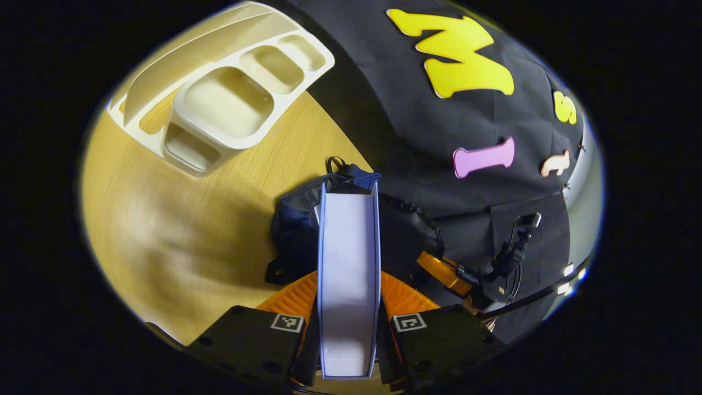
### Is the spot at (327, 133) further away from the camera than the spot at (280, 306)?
Yes

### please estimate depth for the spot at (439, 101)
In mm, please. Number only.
367

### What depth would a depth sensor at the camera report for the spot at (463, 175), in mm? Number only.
593

